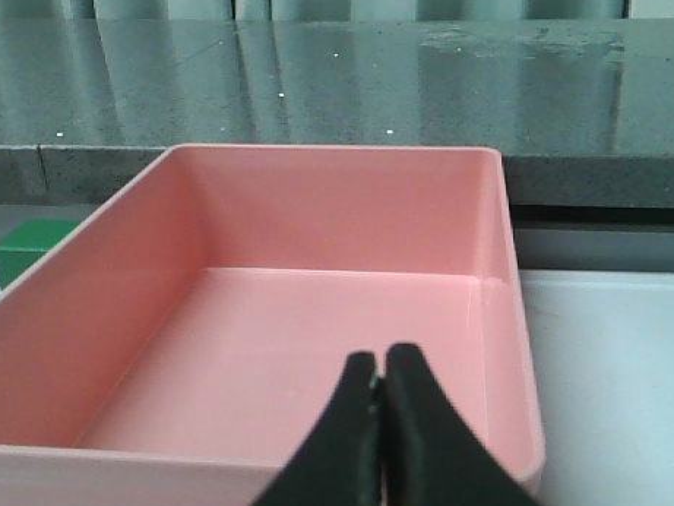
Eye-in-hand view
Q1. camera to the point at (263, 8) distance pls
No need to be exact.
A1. 44 inches

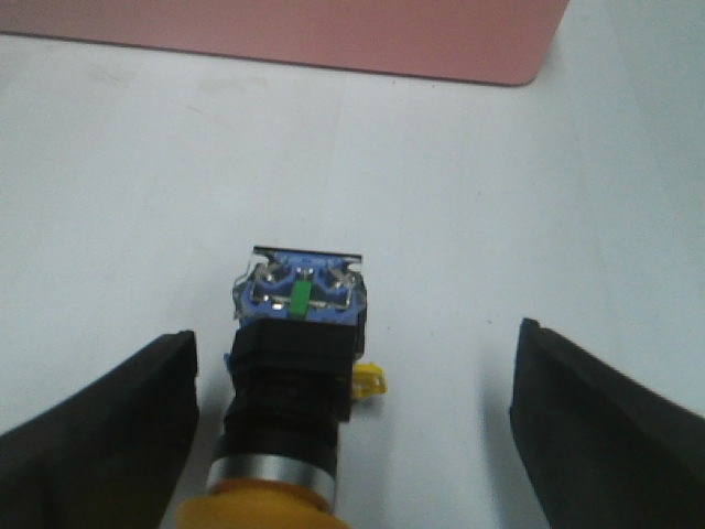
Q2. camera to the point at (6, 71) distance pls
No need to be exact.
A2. 10 inches

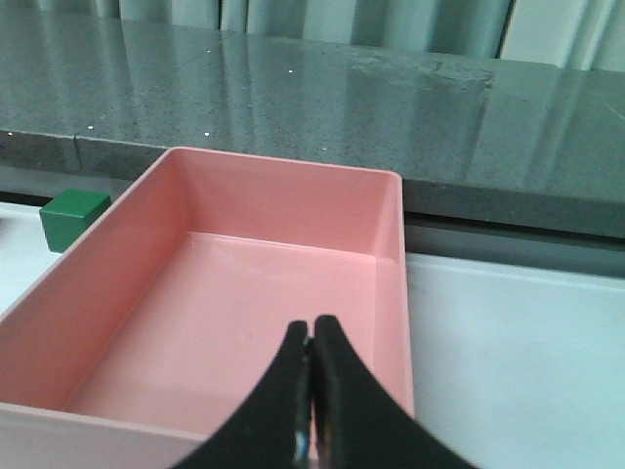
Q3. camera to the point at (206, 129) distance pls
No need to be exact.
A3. 22 inches

